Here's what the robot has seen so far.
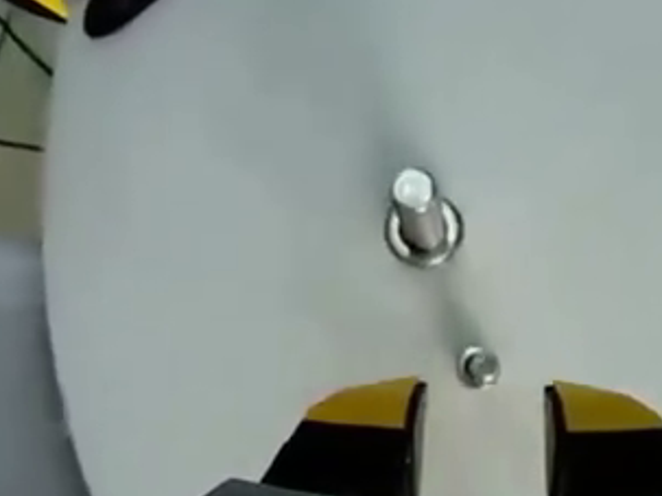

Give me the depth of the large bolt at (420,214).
roughly 6.6 in
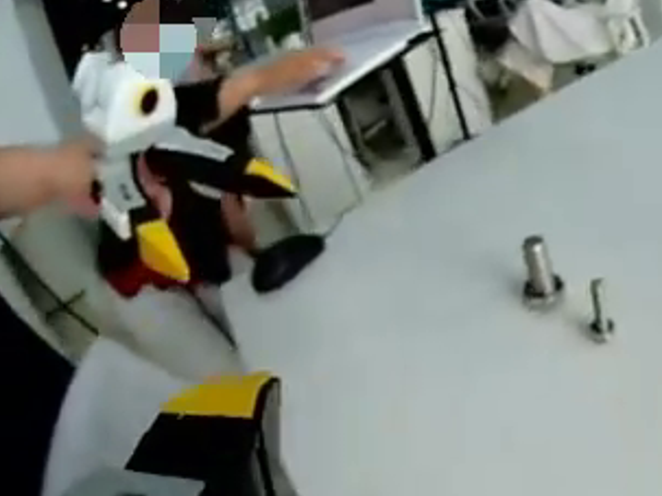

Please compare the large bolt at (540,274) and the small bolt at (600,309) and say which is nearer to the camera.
the small bolt
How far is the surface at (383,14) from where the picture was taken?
roughly 29.2 in
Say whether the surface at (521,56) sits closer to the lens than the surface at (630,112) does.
no
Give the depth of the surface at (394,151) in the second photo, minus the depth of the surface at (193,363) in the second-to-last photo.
89.9 in
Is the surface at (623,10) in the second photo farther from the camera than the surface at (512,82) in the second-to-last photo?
yes
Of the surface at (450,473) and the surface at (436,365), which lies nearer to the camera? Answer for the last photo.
the surface at (450,473)
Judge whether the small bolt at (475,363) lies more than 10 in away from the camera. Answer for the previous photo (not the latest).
no
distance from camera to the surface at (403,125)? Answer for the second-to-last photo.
roughly 9.7 in
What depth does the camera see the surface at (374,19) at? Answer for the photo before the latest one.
roughly 10.7 in
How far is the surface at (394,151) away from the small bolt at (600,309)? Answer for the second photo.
roughly 91.2 in
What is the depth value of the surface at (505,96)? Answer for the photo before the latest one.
roughly 9.2 in
